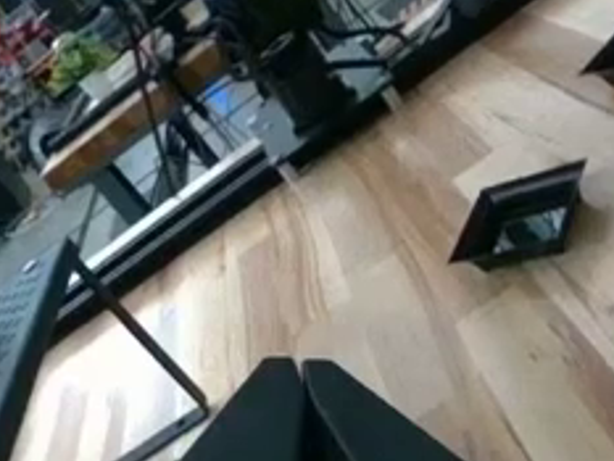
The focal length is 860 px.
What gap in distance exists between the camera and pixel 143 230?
0.957 metres

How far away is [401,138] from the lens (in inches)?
29.06

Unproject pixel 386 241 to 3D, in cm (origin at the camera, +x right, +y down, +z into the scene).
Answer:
(5.2, 0.8, 59.3)

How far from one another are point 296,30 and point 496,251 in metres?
0.349

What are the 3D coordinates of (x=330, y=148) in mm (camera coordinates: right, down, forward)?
(21, -80, 848)

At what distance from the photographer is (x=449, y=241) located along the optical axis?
1.747ft

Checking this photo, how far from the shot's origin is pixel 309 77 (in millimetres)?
770

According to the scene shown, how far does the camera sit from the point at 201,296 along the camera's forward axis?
2.438 ft

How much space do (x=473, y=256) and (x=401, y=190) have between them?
17.3 cm

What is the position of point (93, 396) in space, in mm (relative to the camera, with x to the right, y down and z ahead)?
(-183, 142, 712)

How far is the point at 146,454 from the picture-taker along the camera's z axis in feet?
1.855

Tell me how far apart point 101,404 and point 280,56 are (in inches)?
13.06

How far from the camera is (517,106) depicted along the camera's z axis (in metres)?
0.638

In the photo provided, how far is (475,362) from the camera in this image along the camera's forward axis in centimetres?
40.4

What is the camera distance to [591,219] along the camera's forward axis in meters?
0.448

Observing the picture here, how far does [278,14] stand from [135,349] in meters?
0.314
